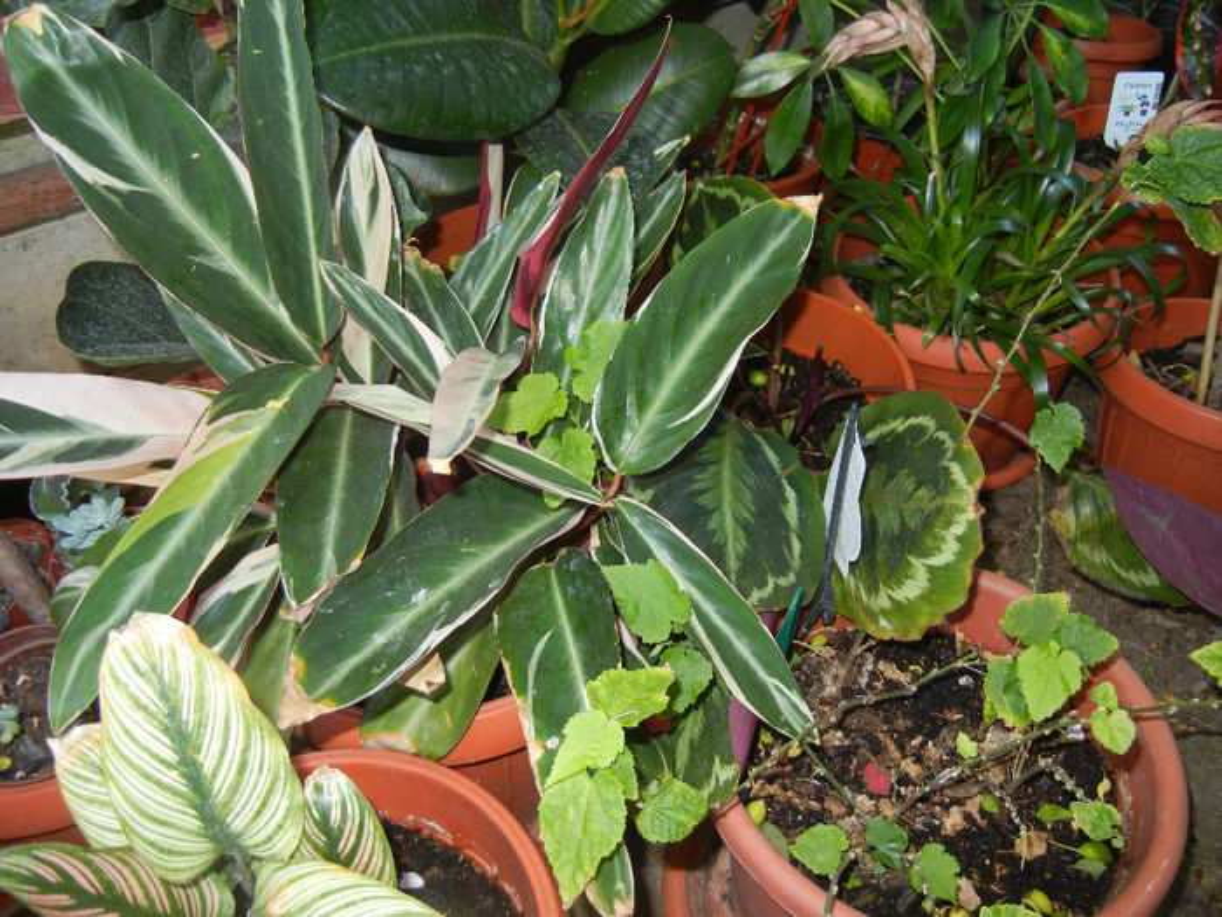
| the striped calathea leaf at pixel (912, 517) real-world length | 14 cm. |
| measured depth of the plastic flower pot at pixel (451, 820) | 69 cm. |
